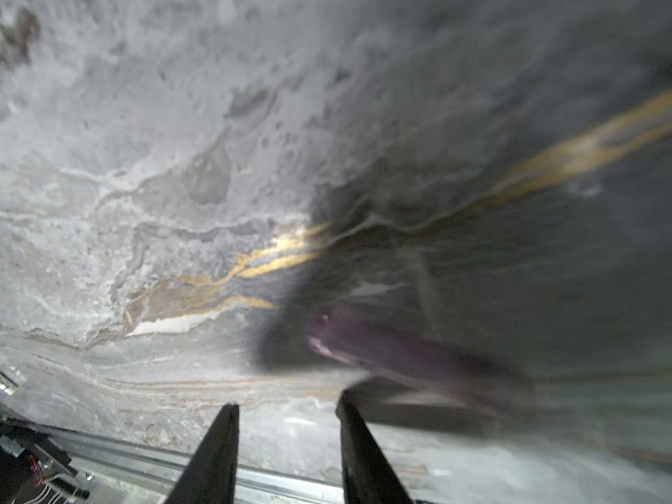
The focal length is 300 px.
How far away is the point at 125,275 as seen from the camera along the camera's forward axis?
0.093 meters

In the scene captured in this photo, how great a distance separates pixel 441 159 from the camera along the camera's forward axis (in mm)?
54

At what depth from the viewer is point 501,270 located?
62mm

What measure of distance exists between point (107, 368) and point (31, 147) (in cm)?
11.2

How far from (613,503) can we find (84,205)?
16.4 cm

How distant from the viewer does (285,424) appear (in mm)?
119

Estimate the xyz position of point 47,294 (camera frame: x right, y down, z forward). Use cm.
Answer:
(-12.9, 1.8, 11.6)

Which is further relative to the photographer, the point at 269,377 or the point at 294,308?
the point at 269,377

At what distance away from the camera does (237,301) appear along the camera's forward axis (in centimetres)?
8.6

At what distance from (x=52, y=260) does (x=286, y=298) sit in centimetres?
9.7

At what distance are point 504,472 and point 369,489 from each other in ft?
0.179

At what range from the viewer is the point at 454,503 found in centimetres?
11.2

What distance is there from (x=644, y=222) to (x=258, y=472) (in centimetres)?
17.6

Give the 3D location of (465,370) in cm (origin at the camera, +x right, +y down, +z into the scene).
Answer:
(3.0, 2.7, 7.8)

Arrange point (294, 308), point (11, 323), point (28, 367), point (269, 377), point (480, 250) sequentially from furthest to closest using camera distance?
point (28, 367) → point (11, 323) → point (269, 377) → point (294, 308) → point (480, 250)

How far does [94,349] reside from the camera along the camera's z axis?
5.21 inches

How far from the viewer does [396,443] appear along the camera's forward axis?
103 millimetres

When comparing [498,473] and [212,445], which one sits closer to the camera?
[212,445]

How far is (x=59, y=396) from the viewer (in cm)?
19.3

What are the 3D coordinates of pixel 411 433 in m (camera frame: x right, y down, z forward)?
(0.022, 0.053, 0.098)

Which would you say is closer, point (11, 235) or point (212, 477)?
point (212, 477)

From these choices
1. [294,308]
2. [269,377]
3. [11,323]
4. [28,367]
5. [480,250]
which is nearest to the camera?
[480,250]

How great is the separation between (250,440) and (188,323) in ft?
0.234
